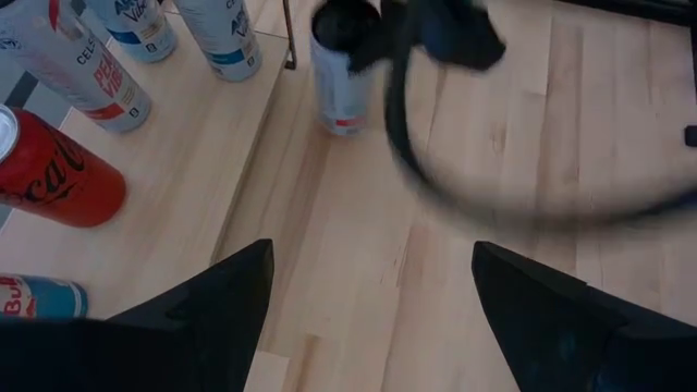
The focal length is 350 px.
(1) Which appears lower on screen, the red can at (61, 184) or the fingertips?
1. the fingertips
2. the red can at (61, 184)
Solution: 1
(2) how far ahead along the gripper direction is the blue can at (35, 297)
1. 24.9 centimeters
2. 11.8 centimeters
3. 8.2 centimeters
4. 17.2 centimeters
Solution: 2
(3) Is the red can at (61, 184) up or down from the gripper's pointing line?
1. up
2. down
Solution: 2
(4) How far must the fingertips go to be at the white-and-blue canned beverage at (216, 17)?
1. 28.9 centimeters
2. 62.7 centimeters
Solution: 1
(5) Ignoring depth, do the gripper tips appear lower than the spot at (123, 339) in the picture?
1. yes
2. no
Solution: 2
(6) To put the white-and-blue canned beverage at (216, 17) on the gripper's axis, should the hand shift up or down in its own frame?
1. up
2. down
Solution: 1
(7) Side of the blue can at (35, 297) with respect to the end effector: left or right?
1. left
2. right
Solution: 1
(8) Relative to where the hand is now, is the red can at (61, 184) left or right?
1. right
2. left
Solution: 2
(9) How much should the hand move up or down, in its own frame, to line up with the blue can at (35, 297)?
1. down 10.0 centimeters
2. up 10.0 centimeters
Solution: 1
